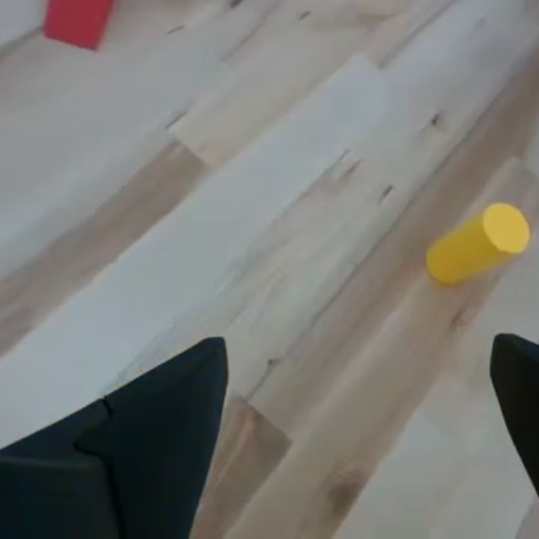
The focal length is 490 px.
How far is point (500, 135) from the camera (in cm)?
36.2
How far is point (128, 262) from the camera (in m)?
0.251
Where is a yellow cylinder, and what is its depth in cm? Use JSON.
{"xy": [476, 244], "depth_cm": 26.1}
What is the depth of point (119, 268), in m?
0.249
